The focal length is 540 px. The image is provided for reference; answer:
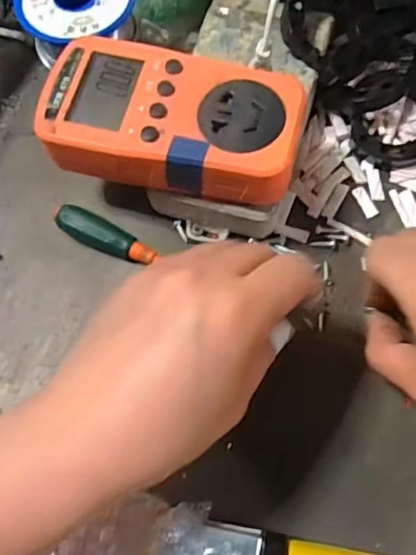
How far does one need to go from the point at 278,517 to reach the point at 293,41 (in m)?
0.255

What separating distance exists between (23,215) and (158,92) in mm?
116

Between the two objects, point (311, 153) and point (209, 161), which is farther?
point (311, 153)

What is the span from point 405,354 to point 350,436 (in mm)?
60

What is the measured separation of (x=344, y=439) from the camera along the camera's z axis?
0.889 ft

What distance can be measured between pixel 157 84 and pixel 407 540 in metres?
0.251

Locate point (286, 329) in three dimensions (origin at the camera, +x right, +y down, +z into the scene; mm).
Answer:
(36, 24, 246)

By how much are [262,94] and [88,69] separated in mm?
90

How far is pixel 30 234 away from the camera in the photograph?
1.058 ft

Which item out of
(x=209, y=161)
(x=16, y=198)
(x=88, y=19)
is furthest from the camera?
(x=16, y=198)

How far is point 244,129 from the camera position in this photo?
0.261 meters

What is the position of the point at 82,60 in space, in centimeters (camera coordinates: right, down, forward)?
(-6.3, -11.0, 28.2)

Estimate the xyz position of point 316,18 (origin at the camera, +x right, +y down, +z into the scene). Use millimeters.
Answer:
(65, -155, 328)

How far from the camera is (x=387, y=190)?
318 mm

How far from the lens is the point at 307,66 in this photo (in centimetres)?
31.6

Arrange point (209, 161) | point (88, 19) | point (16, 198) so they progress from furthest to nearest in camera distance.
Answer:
point (16, 198), point (88, 19), point (209, 161)

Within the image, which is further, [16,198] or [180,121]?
[16,198]

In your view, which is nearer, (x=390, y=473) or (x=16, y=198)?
(x=390, y=473)

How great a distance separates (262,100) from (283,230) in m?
0.076

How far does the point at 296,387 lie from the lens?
29.1 centimetres

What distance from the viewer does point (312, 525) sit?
26.1cm

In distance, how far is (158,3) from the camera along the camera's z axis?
1.157 feet

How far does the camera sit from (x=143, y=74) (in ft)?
0.909
